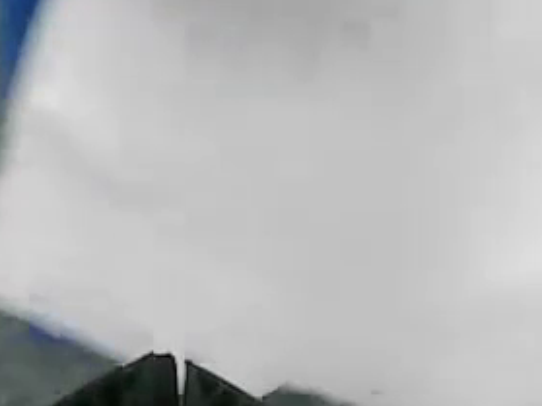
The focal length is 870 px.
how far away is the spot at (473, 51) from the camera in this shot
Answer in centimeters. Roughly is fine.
Roughly 21 cm.
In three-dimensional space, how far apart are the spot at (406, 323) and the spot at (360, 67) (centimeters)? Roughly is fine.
I get 6 cm.
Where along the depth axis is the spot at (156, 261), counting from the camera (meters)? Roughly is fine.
Close to 0.22 m.
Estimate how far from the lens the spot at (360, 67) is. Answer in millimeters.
About 205 mm.
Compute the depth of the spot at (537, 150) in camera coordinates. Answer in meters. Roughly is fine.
It's about 0.21 m away.
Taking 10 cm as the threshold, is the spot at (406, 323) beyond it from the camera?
Yes.
